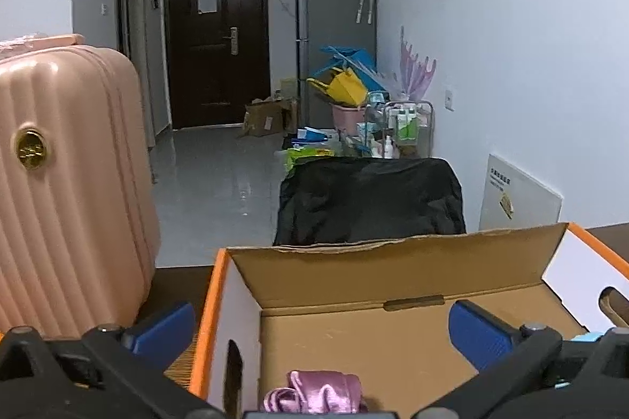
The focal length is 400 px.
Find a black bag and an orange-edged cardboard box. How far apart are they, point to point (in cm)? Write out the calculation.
Black bag: pixel (332, 201), depth ≈ 109.2 cm
Orange-edged cardboard box: pixel (367, 309), depth ≈ 34.3 cm
Offset across the image ≈ 10.4 cm
Depth offset = 109.2 − 34.3 = 74.9 cm
Distance = √(offset across the image² + depth offset²) = √(10.4² + 74.9²) = 75.6 cm
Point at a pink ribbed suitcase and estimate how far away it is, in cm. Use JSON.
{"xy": [26, 210], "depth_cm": 21.9}
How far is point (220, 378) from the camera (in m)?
0.203
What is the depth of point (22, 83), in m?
0.188
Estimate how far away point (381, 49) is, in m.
2.563
